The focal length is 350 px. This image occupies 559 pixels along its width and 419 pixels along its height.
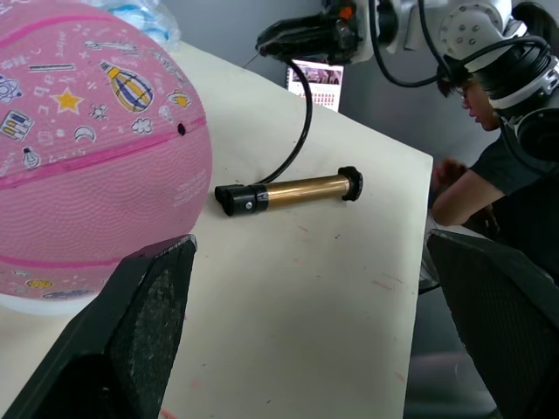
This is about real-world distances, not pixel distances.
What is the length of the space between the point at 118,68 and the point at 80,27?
0.080ft

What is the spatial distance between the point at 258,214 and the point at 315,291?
0.369 feet

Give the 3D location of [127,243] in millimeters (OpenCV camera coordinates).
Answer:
(-76, 16, 169)

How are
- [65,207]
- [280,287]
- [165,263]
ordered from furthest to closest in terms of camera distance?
[280,287] → [65,207] → [165,263]

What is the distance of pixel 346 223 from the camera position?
0.416 m

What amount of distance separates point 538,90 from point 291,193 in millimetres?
253

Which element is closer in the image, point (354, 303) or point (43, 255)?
point (43, 255)

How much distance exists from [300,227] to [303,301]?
0.342ft

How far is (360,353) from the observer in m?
0.270

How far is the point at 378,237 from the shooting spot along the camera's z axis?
41.2 cm

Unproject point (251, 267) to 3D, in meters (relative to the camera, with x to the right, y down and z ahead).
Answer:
(-0.027, 0.052, 0.311)

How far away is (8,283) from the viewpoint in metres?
0.152

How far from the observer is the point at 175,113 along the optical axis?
0.572ft

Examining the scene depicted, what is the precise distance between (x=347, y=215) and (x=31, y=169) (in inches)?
13.73

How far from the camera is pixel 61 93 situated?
0.140m

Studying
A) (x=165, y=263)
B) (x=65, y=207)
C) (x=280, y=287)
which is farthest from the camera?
(x=280, y=287)

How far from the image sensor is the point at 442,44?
0.326 metres

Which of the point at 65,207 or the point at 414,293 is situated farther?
the point at 414,293

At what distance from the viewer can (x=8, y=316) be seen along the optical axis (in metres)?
0.211

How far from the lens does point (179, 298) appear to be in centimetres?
8.8

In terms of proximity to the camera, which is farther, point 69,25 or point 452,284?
point 69,25

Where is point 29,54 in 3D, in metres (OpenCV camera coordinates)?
(-0.103, -0.063, 0.139)

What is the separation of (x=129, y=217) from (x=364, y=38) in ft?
0.887
